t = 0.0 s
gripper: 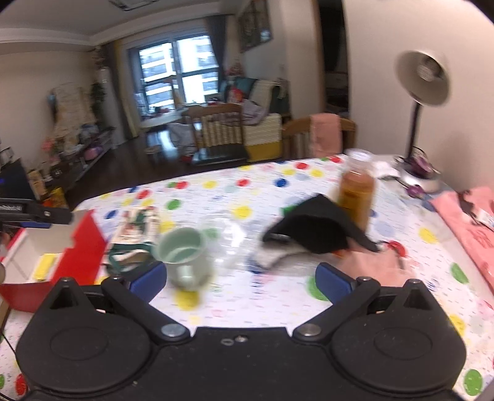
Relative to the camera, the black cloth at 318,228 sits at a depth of 0.335 meters.
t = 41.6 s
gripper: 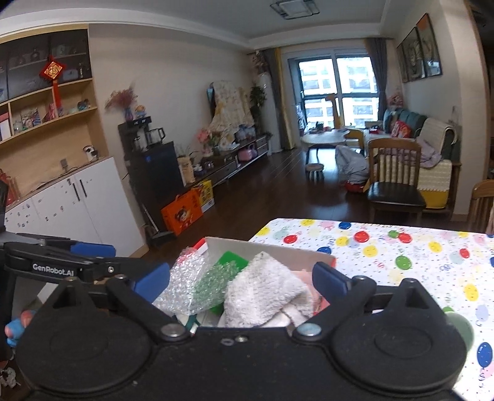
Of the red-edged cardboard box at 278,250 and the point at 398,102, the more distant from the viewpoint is the point at 398,102.
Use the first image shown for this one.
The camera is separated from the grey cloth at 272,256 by 0.369 meters.
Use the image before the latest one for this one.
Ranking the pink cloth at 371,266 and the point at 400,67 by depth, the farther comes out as the point at 400,67.
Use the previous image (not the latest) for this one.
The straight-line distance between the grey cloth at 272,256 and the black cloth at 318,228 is 0.088 meters.
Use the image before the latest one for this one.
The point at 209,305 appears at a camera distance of 0.335 meters.
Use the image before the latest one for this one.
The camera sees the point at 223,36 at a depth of 3.545 meters.
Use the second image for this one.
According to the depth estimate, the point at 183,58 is 2.613 meters from the camera.
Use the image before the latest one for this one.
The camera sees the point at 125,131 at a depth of 4.171 meters.
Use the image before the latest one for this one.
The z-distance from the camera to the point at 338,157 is 0.707 meters.
